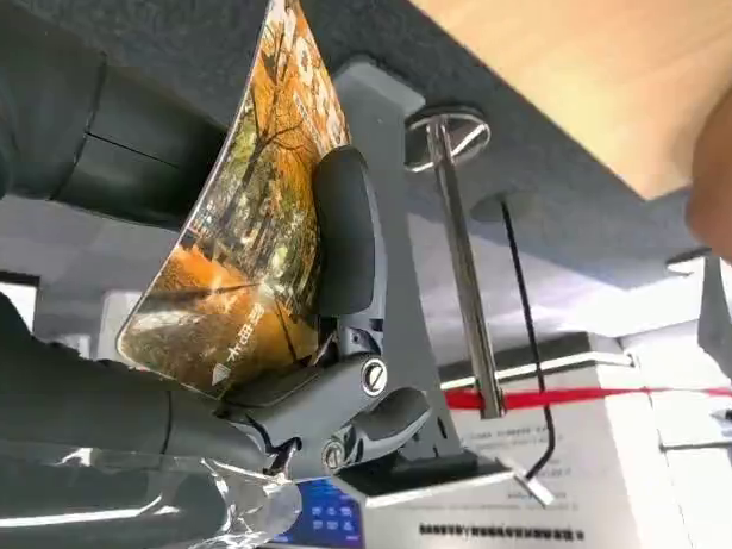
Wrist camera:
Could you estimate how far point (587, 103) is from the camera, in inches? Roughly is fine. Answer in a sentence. Point (587, 103) has a depth from the camera of 15in.
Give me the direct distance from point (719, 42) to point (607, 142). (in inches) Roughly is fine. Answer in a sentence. From point (719, 42) to point (607, 142) it is 4in.
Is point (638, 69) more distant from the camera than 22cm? Yes
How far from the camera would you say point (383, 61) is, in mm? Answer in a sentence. Relative to the camera, point (383, 61) sits at a depth of 1398mm.
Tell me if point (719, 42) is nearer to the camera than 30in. Yes
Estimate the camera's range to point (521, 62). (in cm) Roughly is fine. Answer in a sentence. The camera is separated from point (521, 62) by 33cm.
